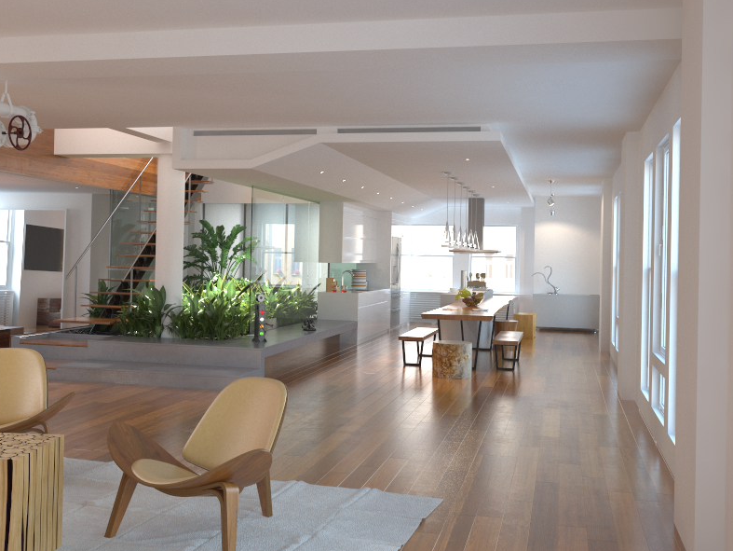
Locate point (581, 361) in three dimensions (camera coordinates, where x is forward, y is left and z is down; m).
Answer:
(11.55, -3.00, 1.19)

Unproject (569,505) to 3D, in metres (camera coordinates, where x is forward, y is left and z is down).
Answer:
(4.70, -1.15, 1.30)

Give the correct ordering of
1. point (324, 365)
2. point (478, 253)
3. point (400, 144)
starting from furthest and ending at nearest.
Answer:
point (478, 253) > point (324, 365) > point (400, 144)

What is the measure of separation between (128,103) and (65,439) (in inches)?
119

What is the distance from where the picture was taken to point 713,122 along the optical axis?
146 inches

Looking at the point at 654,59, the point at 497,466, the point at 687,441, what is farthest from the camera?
the point at 497,466

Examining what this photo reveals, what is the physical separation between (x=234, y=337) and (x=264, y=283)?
3.94 feet

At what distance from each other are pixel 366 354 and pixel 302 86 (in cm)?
598

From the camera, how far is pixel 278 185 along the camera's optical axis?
34.0 ft

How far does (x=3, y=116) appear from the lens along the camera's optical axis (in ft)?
20.2

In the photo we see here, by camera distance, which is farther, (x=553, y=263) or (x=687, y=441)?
(x=553, y=263)

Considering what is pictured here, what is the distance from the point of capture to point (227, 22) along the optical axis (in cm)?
503

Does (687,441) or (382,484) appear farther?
(382,484)

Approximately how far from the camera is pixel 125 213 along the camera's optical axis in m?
12.2

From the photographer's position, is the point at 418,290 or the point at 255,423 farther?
the point at 418,290

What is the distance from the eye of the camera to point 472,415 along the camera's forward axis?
7.36m

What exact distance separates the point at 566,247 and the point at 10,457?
47.8ft

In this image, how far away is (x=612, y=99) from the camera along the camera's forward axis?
665 cm

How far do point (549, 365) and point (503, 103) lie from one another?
4968 millimetres

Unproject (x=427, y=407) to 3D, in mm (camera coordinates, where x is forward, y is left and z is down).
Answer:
(7688, -570, 1223)

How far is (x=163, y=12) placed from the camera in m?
4.85

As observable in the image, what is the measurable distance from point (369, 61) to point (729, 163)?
240cm

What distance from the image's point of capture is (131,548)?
3.85 metres
